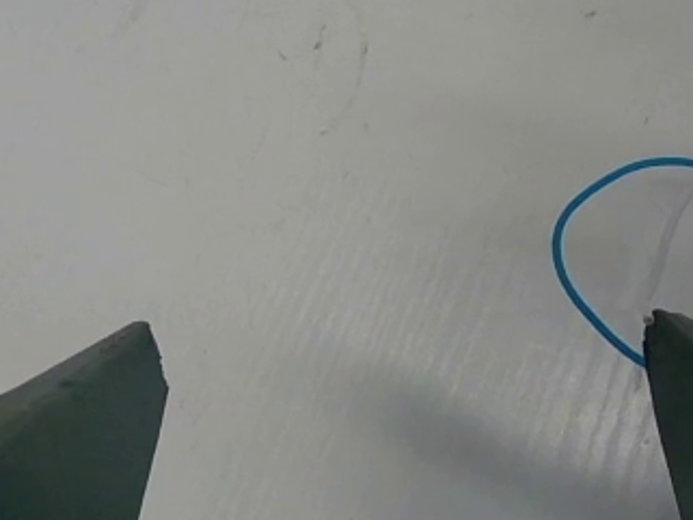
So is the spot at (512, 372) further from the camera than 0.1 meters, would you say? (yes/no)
yes

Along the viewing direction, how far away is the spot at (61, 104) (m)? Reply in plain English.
0.314 meters.

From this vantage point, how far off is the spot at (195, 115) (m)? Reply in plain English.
About 0.289 meters from the camera.

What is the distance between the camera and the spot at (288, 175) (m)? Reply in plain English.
The depth is 0.269 meters.

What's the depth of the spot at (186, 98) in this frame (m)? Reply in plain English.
The spot at (186, 98) sits about 0.292 meters away.

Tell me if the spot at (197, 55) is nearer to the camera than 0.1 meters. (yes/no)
no

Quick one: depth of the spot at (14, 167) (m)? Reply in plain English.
The spot at (14, 167) sits about 0.316 meters away.

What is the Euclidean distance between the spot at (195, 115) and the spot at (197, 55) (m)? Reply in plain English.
Around 0.023 meters.

